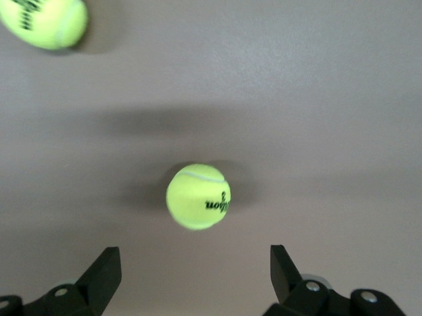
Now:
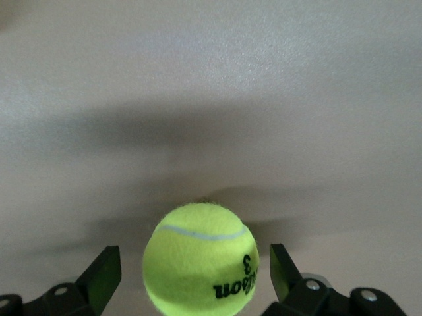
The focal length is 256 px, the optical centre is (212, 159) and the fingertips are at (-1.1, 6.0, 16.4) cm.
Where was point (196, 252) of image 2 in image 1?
[198, 185]
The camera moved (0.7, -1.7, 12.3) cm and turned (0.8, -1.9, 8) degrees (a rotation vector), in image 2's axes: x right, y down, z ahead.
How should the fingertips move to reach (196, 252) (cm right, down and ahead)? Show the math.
Same point in image 1: (198, 185)
Lens distortion: small
With the camera's turn undone = (198, 185) rotated by (-0.8, 1.9, -8) degrees = (210, 190)
Disparity in y = 190 - 252 = -62 px
Pixels from centre = 190 - 159 = 31 px
Depth = (focal length × move down - pixels from centre × move ahead) / disparity = (256 × (-1.7) - 31 × 12.3) / (-62) = (-435.2 - 381.3) / (-62) = -816.5 / (-62) = 13.2 cm
Right of the camera = (x - centre x) × depth / focal length = (196 - 212) × 13.2 / 256 = -0.8 cm
Down from the camera = (y - centre y) × depth / focal length = (252 - 159) × 13.2 / 256 = 4.8 cm
Offset = (right, down, depth) - fingertips = (-0.8, 4.8, 13.2) - (-1.1, 6.0, 16.4) = (0.3, -1.2, -3.2) cm
Is that point where the fingertips would close? maybe
